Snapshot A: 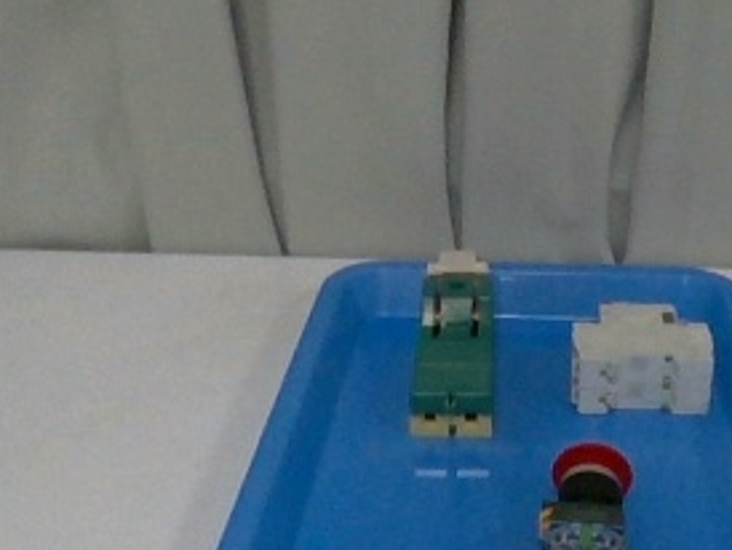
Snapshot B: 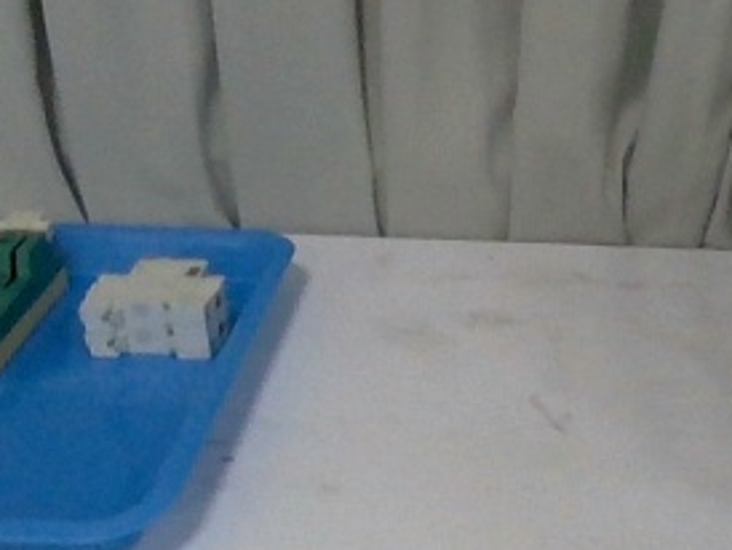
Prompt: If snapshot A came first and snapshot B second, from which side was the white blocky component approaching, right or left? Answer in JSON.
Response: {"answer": "right"}

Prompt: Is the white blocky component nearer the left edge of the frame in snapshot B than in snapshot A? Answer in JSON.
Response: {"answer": "yes"}

